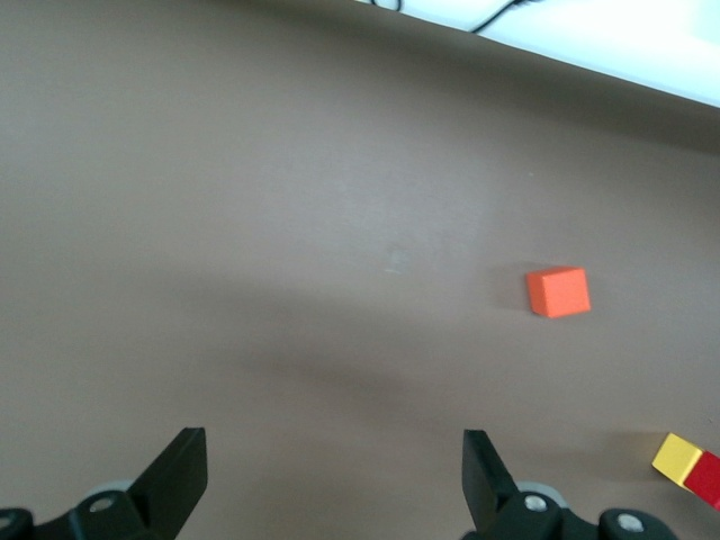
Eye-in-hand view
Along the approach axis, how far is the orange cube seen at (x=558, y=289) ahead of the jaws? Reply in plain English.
The forward offset of the orange cube seen at (x=558, y=289) from the gripper's fingertips along the gripper's pointing direction is 13.2 inches.

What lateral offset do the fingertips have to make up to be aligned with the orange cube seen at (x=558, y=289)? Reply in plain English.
For the fingers to line up with the orange cube seen at (x=558, y=289), the hand should shift 9.1 inches right.

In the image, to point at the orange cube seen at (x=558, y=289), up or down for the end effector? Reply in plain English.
Going by the hand-eye camera, the hand must shift toward the orange cube seen at (x=558, y=289) up.

